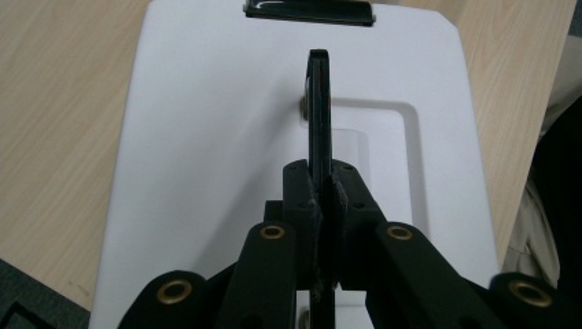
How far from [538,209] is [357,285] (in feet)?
1.24

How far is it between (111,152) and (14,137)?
95 mm

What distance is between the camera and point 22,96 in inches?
11.16

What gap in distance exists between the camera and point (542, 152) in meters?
0.36

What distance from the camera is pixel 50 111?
0.28m

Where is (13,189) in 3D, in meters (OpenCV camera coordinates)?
(-0.245, 0.022, 0.260)

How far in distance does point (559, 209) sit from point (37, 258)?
1.711 ft

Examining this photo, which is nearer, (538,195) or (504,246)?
(504,246)

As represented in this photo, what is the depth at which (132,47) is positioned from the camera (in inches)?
11.73

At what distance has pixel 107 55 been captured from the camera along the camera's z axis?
29.5 centimetres

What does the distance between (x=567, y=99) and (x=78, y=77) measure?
22.71 inches

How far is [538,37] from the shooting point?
0.32 m

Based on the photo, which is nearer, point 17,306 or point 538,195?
point 538,195

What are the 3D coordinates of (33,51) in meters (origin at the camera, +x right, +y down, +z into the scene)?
(-0.258, -0.114, 0.297)

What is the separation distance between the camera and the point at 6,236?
250mm

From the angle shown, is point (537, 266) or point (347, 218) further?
point (537, 266)

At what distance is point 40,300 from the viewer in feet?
2.89
